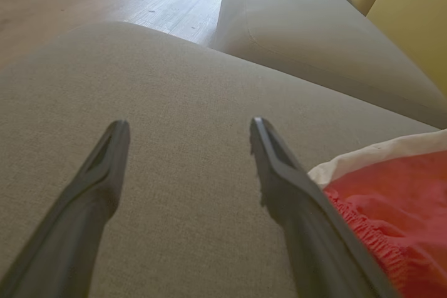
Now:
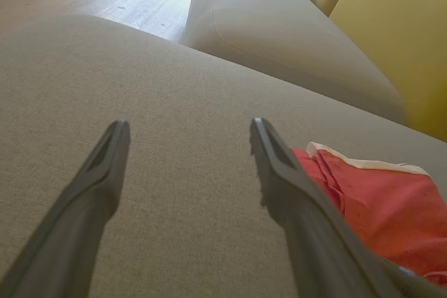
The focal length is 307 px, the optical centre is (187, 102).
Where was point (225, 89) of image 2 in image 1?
[265, 98]
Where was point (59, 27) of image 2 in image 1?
[97, 36]
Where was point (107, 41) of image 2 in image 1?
[144, 49]
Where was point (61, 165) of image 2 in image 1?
hidden
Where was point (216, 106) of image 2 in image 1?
[257, 116]
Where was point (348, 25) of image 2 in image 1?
[387, 25]
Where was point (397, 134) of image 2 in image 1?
out of view
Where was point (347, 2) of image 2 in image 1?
[385, 1]
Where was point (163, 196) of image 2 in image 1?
[208, 214]
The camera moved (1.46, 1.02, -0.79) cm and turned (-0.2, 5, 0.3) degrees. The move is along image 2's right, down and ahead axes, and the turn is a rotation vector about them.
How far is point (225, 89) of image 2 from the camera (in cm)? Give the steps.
In image 1: (265, 98)
Lens distortion: small
Without the rotation = (265, 98) rotated by (0.2, -5, -0.3) degrees = (237, 97)
Parallax in x = 237 - 225 = 12 px
Pixels from centre = 237 - 187 = 50 px
Depth = (focal length * move right - pixels from centre * move ahead) / parallax = (307 * 1.46 - 50 * (-0.79)) / 12 = (448.22 - (-39.5)) / 12 = 487.72 / 12 = 40.6 cm
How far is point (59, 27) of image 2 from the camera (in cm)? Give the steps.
In image 1: (97, 36)
Lens distortion: small
Without the rotation = (97, 36) rotated by (0.2, -5, -0.3) degrees = (67, 33)
Parallax in x = 67 - 59 = 8 px, too small to triangulate
Depth by eye ≈ 42.4 cm
